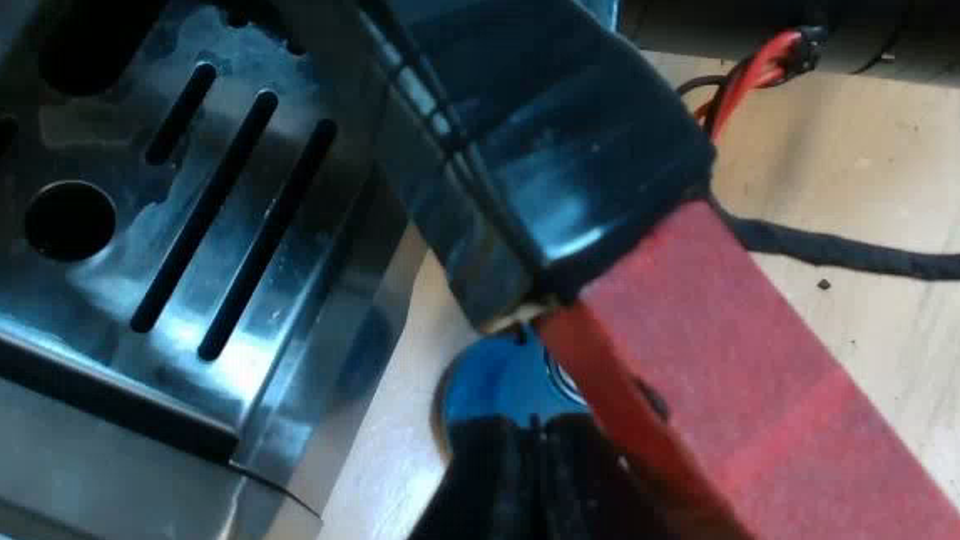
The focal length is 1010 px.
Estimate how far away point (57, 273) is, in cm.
22.3
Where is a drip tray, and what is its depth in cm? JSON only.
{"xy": [153, 223], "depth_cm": 23.2}
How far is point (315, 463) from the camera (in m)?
0.24
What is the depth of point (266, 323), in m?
0.23
